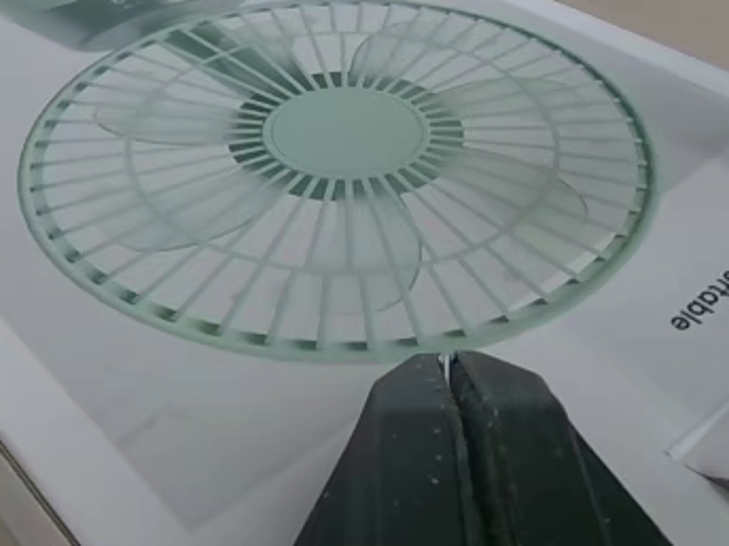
From where the picture was taken, the spot at pixel (238,339) is about 121 millimetres away.
The spot at pixel (304,240) appears at a camera distance of 137 millimetres.
Out of the spot at pixel (157,136) and the spot at pixel (13,41), closest to the camera is the spot at pixel (157,136).
Of the two, the spot at pixel (85,464) and the spot at pixel (212,159), the one nearest the camera is the spot at pixel (85,464).
The image puts the spot at pixel (236,56) at a depth of 181 millimetres.
The real-world distance between the spot at pixel (212,159) and the spot at pixel (304,240) is approximately 29 millimetres.
